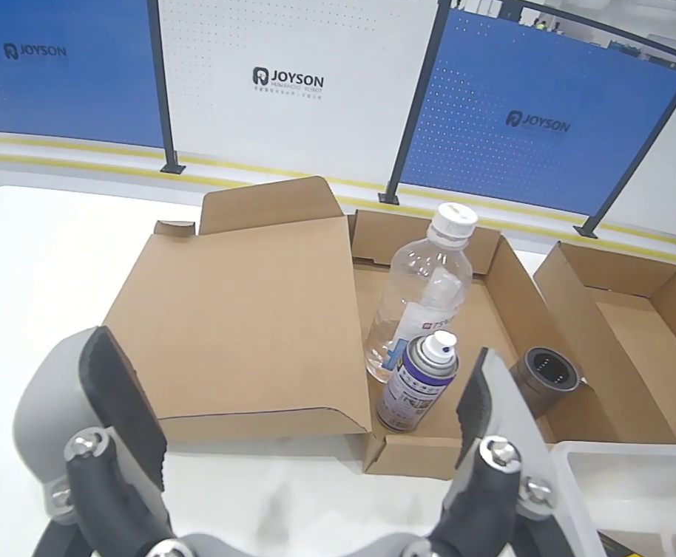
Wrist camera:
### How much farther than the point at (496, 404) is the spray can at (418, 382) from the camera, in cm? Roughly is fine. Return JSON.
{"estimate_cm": 18}

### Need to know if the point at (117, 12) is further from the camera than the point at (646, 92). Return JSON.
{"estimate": false}

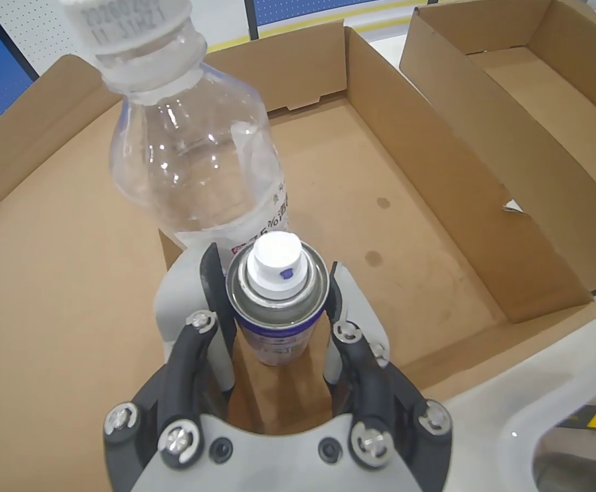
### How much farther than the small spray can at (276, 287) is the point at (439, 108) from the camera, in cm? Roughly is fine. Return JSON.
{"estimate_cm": 20}

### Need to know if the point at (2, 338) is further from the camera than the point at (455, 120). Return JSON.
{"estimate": false}

